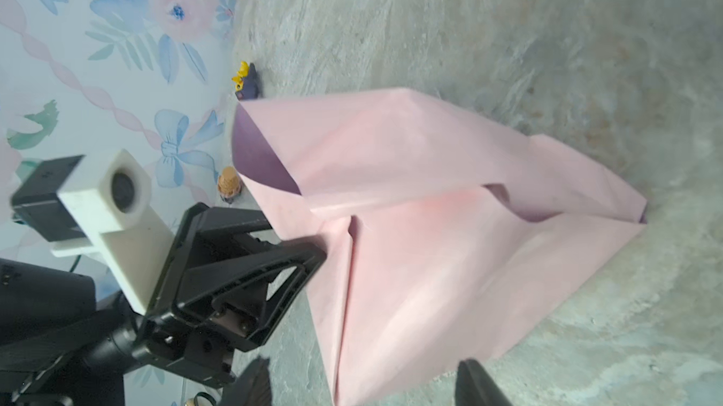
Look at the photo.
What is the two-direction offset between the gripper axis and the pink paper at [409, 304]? Right 1.7 cm; down 3.1 cm.
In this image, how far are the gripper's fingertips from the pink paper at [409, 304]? 6.7 cm.
